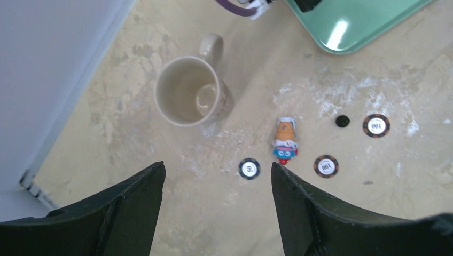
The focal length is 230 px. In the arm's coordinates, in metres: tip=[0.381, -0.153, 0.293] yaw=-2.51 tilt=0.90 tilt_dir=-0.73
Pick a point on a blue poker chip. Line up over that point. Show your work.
Blue poker chip: at (249, 165)
Where the gripper would land: (263, 148)
Error right in the image ≈ -0.025 m
Error up in the image ≈ -0.030 m
Image right, in the arm's axes = (cos(yaw), sin(yaw)) = (cos(-2.51), sin(-2.51)) = (-0.807, -0.590)
Image up, in the arm's axes = (-sin(yaw), cos(yaw)) = (0.590, -0.807)
Move = error right × image right + error up × image up = -0.025 × (-0.807, -0.590) + (-0.030) × (0.590, -0.807) = (0.002, 0.039) m
New position = tip + move = (0.381, -0.153) + (0.002, 0.039) = (0.383, -0.114) m
Distance to move = √(0.002² + 0.039²) = 0.039 m
Lined up already (within 0.02 m)? 0.039 ≥ 0.02, so no
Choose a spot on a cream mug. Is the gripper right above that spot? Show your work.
Cream mug: at (192, 95)
Where the gripper would land: (263, 148)
Error right in the image ≈ -0.121 m
Error up in the image ≈ 0.094 m
Image right, in the arm's axes = (cos(yaw), sin(yaw)) = (cos(-2.51), sin(-2.51)) = (-0.807, -0.590)
Image up, in the arm's axes = (-sin(yaw), cos(yaw)) = (0.590, -0.807)
Move = error right × image right + error up × image up = -0.121 × (-0.807, -0.590) + 0.094 × (0.590, -0.807) = (0.153, -0.004) m
New position = tip + move = (0.381, -0.153) + (0.153, -0.004) = (0.534, -0.157) m
Distance to move = √(0.153² + (-0.004)²) = 0.153 m
Lined up (within 0.02 m)? 0.153 ≥ 0.02, so no
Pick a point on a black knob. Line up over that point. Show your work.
Black knob: at (342, 121)
Where the gripper would land: (263, 148)
Error right in the image ≈ 0.132 m
Error up in the image ≈ 0.048 m
Image right, in the arm's axes = (cos(yaw), sin(yaw)) = (cos(-2.51), sin(-2.51)) = (-0.807, -0.590)
Image up, in the arm's axes = (-sin(yaw), cos(yaw)) = (0.590, -0.807)
Move = error right × image right + error up × image up = 0.132 × (-0.807, -0.590) + 0.048 × (0.590, -0.807) = (-0.078, -0.117) m
New position = tip + move = (0.381, -0.153) + (-0.078, -0.117) = (0.303, -0.270) m
Distance to move = √((-0.078)² + (-0.117)²) = 0.141 m
Lined up already (within 0.02 m)? 0.141 ≥ 0.02, so no
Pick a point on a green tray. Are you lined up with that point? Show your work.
Green tray: at (343, 23)
Where the gripper would land: (263, 148)
Error right in the image ≈ 0.136 m
Error up in the image ≈ 0.211 m
Image right, in the arm's axes = (cos(yaw), sin(yaw)) = (cos(-2.51), sin(-2.51)) = (-0.807, -0.590)
Image up, in the arm's axes = (-sin(yaw), cos(yaw)) = (0.590, -0.807)
Move = error right × image right + error up × image up = 0.136 × (-0.807, -0.590) + 0.211 × (0.590, -0.807) = (0.015, -0.251) m
New position = tip + move = (0.381, -0.153) + (0.015, -0.251) = (0.396, -0.404) m
Distance to move = √(0.015² + (-0.251)²) = 0.251 m
Lined up (within 0.02 m)? 0.251 ≥ 0.02, so no
